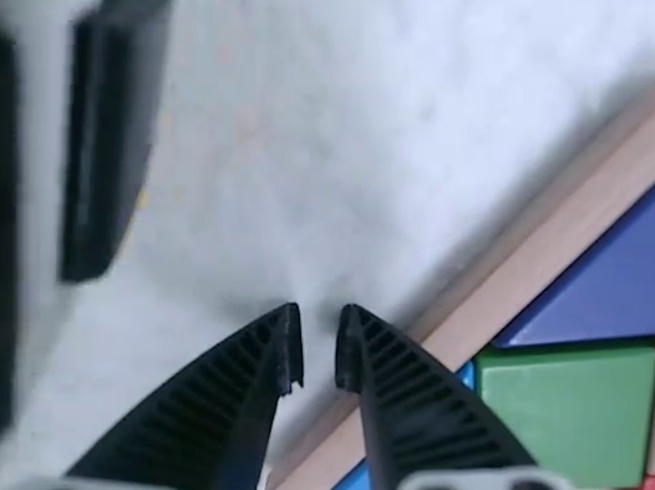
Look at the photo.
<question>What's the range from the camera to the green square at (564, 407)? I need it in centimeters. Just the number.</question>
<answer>11.7</answer>
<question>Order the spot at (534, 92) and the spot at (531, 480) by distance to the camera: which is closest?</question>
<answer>spot at (531, 480)</answer>
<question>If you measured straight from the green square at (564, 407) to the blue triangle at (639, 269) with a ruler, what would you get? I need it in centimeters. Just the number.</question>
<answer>3.3</answer>
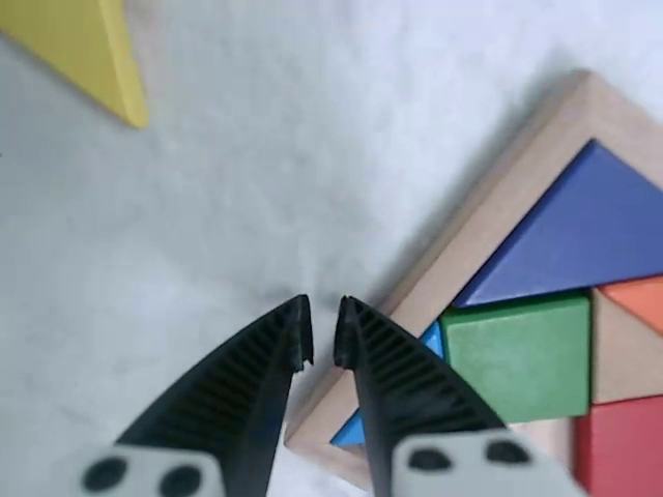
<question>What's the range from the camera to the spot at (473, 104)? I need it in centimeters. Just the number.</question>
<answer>10.9</answer>
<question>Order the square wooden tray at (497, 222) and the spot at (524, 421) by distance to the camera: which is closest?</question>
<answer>square wooden tray at (497, 222)</answer>
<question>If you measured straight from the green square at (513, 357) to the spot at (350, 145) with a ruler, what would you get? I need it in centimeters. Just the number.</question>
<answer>6.7</answer>
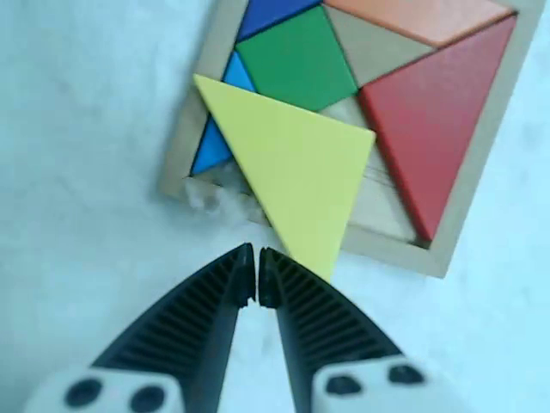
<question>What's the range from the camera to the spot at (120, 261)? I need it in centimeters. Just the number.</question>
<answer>16.1</answer>
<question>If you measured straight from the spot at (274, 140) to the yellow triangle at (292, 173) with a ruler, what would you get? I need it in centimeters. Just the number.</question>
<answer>1.5</answer>
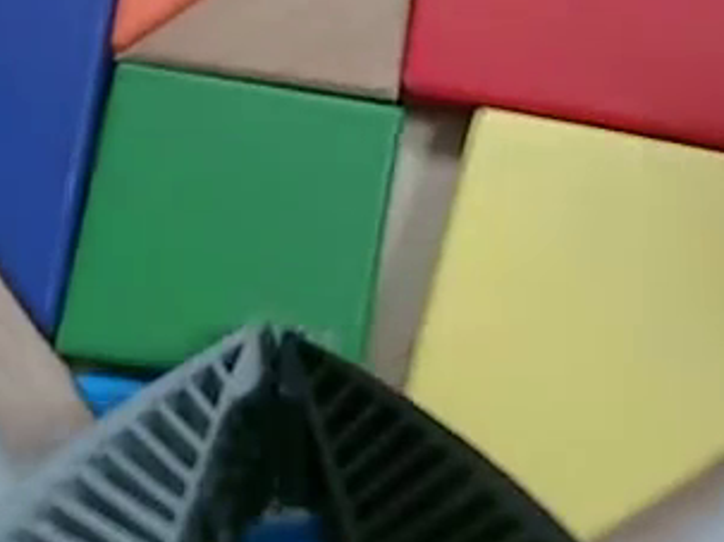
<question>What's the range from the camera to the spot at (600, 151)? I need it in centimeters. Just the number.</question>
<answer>13.2</answer>
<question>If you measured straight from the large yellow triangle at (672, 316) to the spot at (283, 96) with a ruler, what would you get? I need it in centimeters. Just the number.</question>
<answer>5.4</answer>
